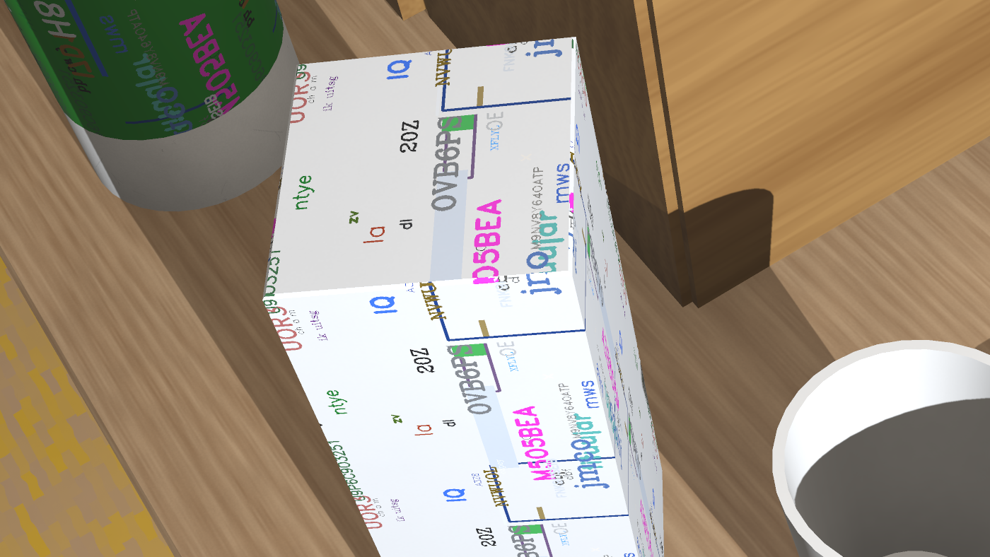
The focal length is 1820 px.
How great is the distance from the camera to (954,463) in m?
0.50

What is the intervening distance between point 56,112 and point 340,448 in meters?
0.33

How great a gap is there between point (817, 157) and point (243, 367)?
207 millimetres

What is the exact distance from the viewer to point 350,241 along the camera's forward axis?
0.39 meters

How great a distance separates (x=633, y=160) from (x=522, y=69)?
0.530ft

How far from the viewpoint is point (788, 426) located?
18.30 inches

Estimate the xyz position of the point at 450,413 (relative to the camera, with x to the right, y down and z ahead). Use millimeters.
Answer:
(-10, 31, 421)

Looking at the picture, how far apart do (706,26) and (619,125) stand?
0.200 ft

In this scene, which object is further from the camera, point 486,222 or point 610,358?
point 610,358

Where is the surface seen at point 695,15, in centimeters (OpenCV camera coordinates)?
(5.6, -7.4, 50.9)

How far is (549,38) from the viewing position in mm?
586

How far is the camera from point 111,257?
667 millimetres

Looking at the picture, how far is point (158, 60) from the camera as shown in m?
0.61

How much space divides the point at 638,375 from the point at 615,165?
0.10 m

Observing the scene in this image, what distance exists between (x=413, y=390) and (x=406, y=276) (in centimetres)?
3.9

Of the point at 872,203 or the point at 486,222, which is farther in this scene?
the point at 872,203

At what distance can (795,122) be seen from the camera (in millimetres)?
566

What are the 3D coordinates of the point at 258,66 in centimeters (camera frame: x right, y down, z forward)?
(-8.4, -7.5, 64.7)

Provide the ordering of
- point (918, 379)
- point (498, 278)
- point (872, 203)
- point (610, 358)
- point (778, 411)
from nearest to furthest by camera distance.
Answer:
point (498, 278) < point (610, 358) < point (918, 379) < point (778, 411) < point (872, 203)

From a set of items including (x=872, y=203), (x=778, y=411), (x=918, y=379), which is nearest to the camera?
(x=918, y=379)

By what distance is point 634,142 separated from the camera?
0.56 m

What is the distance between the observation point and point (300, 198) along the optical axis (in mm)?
403

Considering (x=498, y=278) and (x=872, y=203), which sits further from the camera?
(x=872, y=203)
